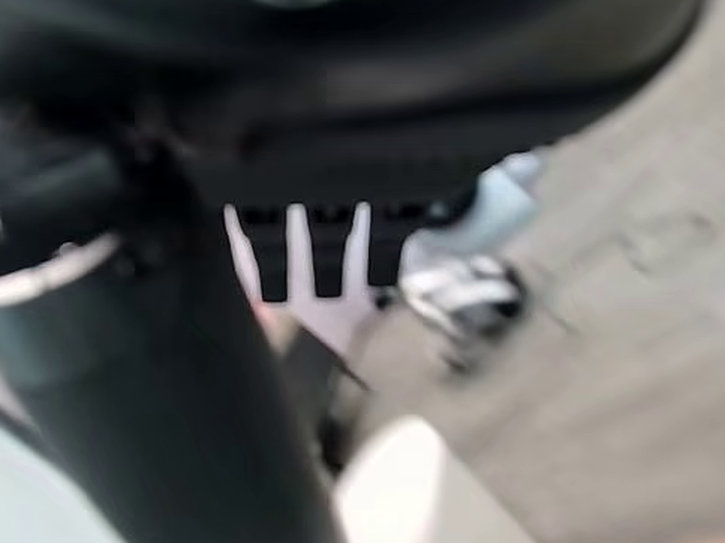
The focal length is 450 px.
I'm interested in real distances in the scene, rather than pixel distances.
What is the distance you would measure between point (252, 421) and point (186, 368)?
0.049ft

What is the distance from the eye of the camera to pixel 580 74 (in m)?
0.052

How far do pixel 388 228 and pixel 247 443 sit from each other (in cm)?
6.2

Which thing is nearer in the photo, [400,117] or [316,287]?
[400,117]

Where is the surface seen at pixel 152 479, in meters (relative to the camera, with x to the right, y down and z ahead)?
(-0.031, 0.031, 0.063)

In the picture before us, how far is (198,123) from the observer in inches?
1.95

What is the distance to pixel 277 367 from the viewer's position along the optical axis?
74 mm

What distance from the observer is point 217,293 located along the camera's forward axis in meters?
0.061

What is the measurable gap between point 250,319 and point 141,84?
3.5 centimetres

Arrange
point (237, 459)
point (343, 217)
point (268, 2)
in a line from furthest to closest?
point (343, 217), point (237, 459), point (268, 2)

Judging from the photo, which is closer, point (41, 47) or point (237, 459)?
point (41, 47)

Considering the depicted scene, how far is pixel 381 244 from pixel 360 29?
72 mm

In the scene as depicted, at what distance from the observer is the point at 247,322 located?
2.63 inches

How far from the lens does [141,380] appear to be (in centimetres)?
5.6

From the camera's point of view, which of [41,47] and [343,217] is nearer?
[41,47]

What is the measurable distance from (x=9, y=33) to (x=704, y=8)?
7.2 cm

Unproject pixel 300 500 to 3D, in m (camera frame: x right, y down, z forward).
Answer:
(-0.011, 0.041, 0.077)

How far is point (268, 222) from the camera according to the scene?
0.106 meters

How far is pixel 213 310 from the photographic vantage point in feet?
0.199

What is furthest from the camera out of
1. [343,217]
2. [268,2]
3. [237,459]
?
[343,217]

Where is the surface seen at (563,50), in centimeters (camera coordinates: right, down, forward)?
(2.0, -2.2, 4.9)

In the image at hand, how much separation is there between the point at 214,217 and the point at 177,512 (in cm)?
4.7

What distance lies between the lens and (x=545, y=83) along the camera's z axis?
52 mm
